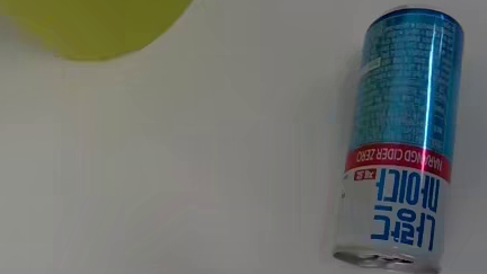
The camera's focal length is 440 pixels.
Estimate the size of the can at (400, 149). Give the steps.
Physical size ≈ 13.3 cm
Edges: (386, 267), (418, 8)
Size in pixels = √((418 − 386)² + (267 − 8)²) = 261 px
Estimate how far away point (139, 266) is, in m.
0.28
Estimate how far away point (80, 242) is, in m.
0.29
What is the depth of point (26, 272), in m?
0.30
